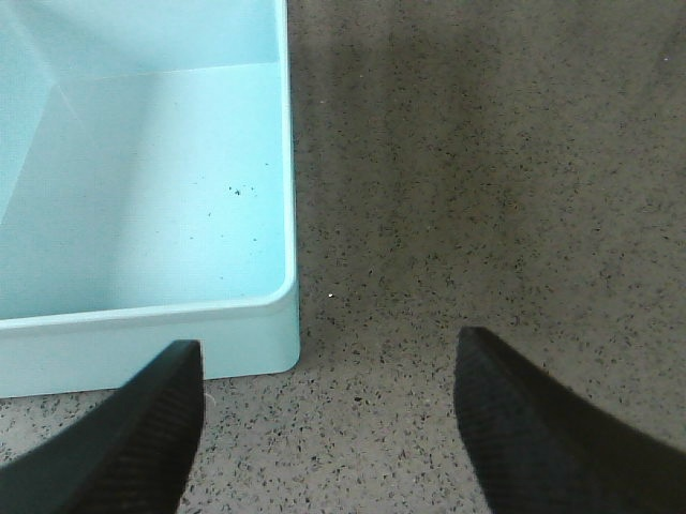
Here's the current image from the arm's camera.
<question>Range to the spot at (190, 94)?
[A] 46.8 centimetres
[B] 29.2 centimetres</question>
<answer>[A] 46.8 centimetres</answer>
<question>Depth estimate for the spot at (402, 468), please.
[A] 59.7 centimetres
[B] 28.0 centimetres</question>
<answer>[B] 28.0 centimetres</answer>
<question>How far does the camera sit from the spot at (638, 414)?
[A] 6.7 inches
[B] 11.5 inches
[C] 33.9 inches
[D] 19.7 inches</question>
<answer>[B] 11.5 inches</answer>
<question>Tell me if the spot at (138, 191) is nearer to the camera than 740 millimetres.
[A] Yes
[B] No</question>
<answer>[A] Yes</answer>
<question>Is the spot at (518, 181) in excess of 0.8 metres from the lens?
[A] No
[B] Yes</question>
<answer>[A] No</answer>
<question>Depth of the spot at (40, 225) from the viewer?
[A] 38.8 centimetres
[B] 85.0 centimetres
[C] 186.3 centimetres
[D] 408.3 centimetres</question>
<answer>[A] 38.8 centimetres</answer>
